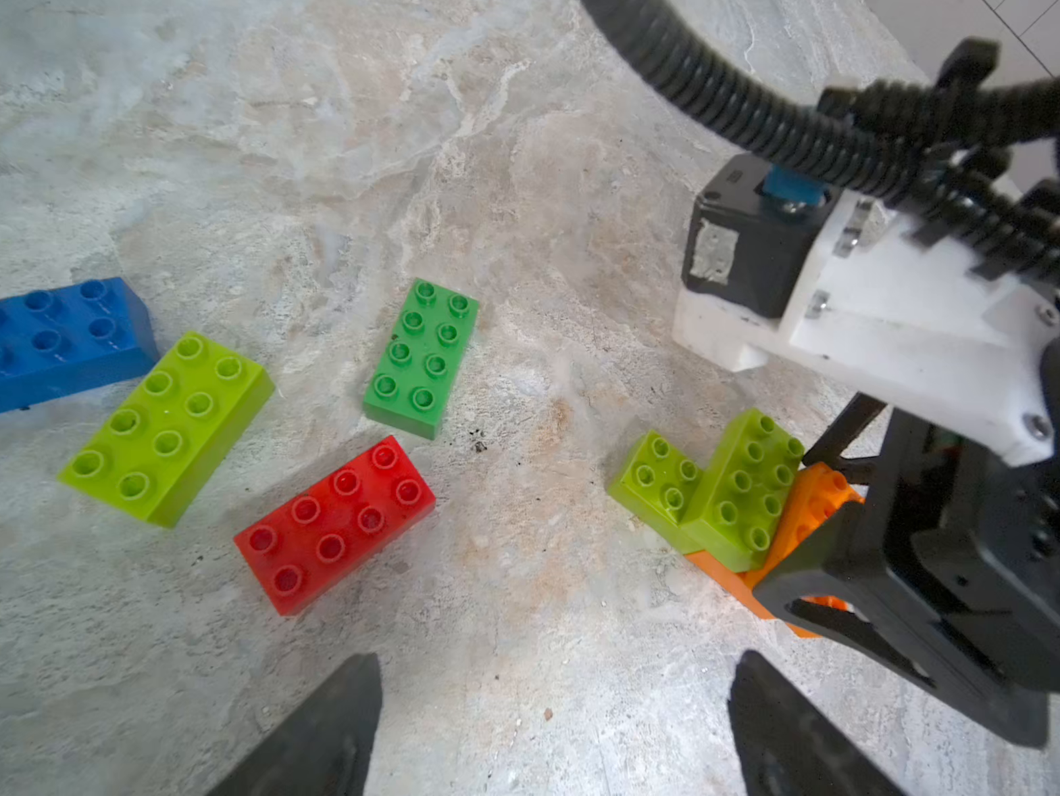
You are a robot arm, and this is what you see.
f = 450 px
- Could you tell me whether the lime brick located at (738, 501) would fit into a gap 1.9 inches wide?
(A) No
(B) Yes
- B
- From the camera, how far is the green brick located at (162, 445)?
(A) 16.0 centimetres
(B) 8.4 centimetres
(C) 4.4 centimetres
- A
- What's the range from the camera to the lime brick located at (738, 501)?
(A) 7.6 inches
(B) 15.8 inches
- A
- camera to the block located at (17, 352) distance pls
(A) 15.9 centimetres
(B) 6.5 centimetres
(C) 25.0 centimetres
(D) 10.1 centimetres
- A
